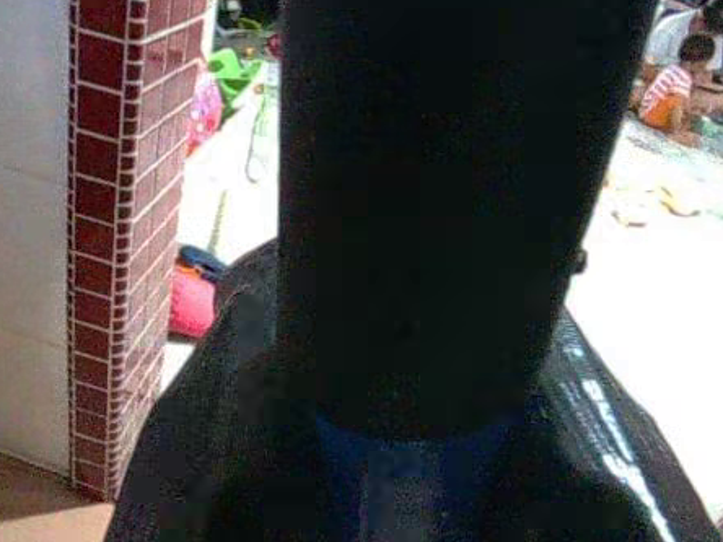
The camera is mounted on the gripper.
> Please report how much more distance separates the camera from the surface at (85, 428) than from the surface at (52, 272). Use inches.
approximately 4.6 inches
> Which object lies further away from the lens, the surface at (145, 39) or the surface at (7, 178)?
the surface at (7, 178)
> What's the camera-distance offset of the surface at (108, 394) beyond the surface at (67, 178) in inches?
approximately 5.8 inches
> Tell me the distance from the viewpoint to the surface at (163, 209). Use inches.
approximately 29.8 inches
